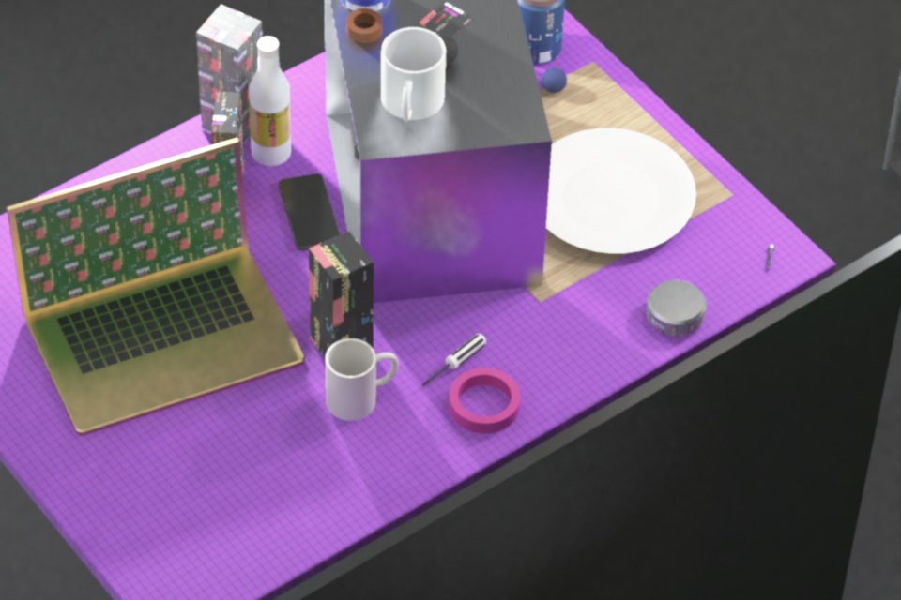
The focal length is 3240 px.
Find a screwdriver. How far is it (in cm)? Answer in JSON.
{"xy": [462, 354], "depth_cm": 464.1}
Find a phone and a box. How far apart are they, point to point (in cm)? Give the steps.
Phone: at (308, 210), depth ≈ 482.8 cm
Box: at (340, 292), depth ≈ 452.0 cm
Gap in the image plane ≈ 13.7 cm
Depth gap = 482.8 − 452.0 = 30.8 cm
Distance = √(gap in the image plane² + depth gap²) = √(13.7² + 30.8²) = 33.7 cm
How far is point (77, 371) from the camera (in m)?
4.615
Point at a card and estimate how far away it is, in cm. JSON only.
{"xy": [445, 20], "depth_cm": 466.4}
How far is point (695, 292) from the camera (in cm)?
470.7
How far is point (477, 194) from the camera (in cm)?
457.7
